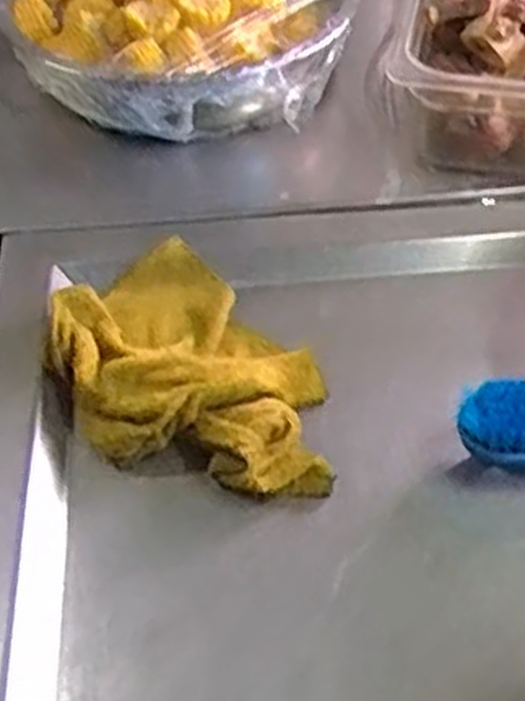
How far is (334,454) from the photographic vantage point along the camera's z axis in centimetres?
60.1

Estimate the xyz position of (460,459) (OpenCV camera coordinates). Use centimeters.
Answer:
(12.6, 6.9, 59.4)

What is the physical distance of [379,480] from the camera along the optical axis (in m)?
0.586

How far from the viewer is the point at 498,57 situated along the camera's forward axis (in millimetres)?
767

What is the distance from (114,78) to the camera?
762 millimetres

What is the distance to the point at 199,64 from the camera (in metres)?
0.768

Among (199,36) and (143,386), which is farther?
(199,36)

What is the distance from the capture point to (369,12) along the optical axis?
1.050 m

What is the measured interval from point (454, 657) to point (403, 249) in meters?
0.335

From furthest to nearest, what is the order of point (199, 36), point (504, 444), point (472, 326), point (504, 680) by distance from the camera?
point (199, 36) > point (472, 326) > point (504, 444) > point (504, 680)

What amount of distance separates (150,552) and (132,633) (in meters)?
0.051

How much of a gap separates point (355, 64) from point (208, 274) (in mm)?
344

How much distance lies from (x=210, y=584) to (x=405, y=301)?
0.883ft

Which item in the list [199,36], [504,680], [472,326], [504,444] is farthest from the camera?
[199,36]

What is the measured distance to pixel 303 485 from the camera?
0.576 metres

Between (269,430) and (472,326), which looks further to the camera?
(472,326)

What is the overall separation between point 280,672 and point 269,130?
1.585 ft

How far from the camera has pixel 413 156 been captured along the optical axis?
31.31 inches

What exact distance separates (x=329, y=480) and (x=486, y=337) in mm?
179

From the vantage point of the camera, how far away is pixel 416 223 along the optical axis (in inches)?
29.24

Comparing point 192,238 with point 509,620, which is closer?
point 509,620

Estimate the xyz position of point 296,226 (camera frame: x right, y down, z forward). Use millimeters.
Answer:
(27, -97, 732)

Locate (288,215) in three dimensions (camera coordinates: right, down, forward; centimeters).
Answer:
(2.0, -10.6, 73.4)
